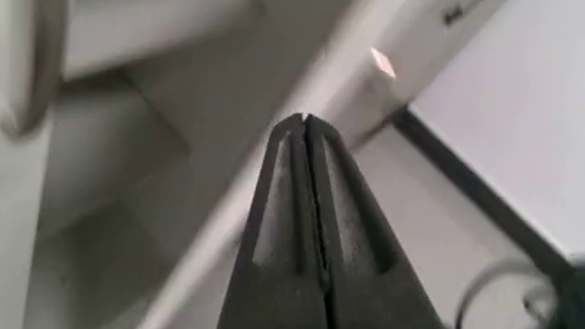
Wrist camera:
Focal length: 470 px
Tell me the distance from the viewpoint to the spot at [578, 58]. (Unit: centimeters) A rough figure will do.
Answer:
80 centimeters
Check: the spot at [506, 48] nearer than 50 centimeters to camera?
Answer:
no
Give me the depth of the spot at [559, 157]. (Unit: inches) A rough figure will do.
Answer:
35 inches
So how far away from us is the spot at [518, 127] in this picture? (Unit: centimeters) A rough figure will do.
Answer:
92 centimeters
